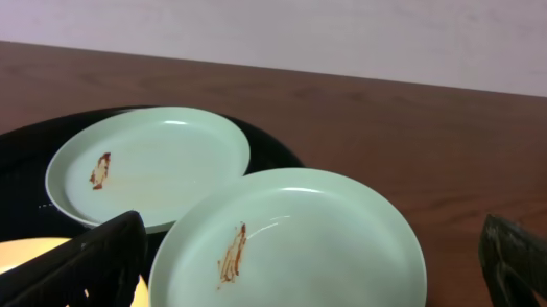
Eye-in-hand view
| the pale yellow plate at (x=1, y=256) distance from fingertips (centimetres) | 25.8 |
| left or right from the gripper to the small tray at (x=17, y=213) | left |
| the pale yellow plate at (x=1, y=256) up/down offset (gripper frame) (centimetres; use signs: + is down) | 11.0 |
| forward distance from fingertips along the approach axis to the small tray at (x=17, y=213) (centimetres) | 14.4 |
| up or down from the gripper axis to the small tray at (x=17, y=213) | down |
